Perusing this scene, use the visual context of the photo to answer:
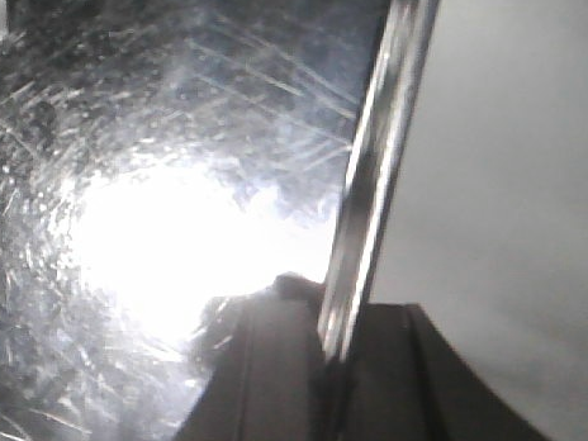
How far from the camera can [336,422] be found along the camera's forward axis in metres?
0.089

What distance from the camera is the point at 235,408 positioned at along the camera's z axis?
0.082 metres

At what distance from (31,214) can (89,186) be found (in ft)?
0.046

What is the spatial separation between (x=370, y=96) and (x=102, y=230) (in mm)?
62

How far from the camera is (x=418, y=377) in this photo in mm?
89

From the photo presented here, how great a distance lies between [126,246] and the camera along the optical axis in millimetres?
133

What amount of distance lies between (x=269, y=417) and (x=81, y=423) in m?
0.075

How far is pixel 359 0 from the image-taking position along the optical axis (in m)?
0.123

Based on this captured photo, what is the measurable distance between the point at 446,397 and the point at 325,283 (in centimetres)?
4.6

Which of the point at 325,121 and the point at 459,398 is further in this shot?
the point at 325,121

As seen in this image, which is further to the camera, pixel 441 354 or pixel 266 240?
pixel 266 240

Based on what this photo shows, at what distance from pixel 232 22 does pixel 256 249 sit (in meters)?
0.047

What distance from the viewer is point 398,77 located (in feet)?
0.417

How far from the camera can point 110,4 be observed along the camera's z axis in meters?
0.129

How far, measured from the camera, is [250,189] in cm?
12.8

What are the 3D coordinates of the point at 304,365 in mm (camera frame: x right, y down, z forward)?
(2, 20, 90)

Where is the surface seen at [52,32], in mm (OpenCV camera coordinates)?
(-50, -39, 131)

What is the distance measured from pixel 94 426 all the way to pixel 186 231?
47mm

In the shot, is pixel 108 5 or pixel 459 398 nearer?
pixel 459 398

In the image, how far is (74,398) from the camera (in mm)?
139

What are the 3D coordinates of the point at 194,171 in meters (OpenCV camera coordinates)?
(-0.020, -0.010, 0.130)
